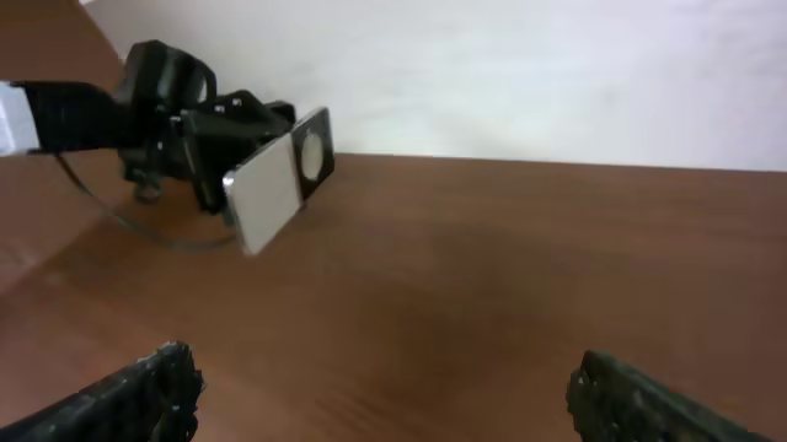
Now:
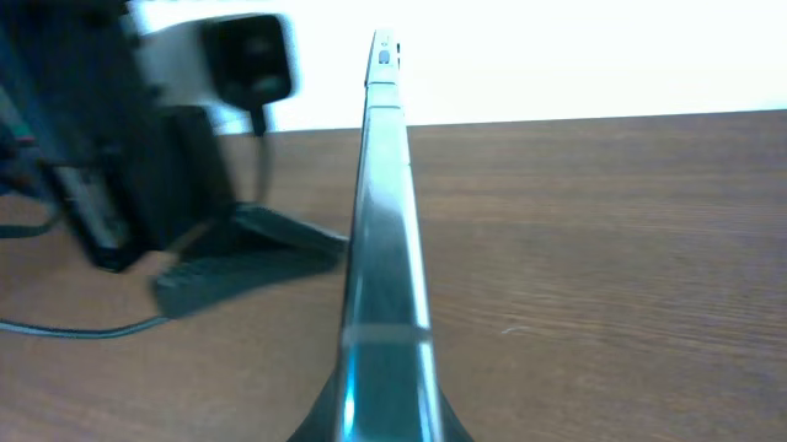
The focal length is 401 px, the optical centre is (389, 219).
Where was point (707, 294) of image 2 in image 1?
[640, 290]
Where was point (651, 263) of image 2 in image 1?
[605, 267]
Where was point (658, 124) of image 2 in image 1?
[642, 171]
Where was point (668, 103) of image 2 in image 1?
[651, 155]
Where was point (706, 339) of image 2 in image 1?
[628, 319]
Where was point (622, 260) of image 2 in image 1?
[585, 263]
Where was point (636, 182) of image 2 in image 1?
[612, 211]
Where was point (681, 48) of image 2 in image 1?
[655, 113]
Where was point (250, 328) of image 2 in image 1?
[309, 282]
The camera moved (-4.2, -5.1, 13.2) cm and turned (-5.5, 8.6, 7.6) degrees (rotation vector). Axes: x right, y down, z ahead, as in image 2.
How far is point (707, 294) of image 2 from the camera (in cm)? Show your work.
Match in image 1: (640, 290)
Lens distortion: small
With the camera's turn undone = (640, 290) rotated by (5.5, -8.6, -7.6) degrees = (565, 220)
Disparity in x = 565 - 707 = -142 px
Pixels from centre = 565 - 389 = 176 px
Depth = (focal length * move right - pixels from centre * move ahead) / disparity = (401 * (-4.2) - 176 * 13.2) / (-142) = (-1684.2 - 2323.2) / (-142) = -4007.4 / (-142) = 28.2 cm
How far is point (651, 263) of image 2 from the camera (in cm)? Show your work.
Match in image 1: (605, 267)
Lens distortion: small
With the camera's turn undone = (605, 267) rotated by (5.5, -8.6, -7.6) degrees = (534, 203)
Disparity in x = 534 - 651 = -117 px
Pixels from centre = 534 - 389 = 145 px
Depth = (focal length * move right - pixels from centre * move ahead) / disparity = (401 * (-4.2) - 145 * 13.2) / (-117) = (-1684.2 - 1914) / (-117) = -3598.2 / (-117) = 30.8 cm
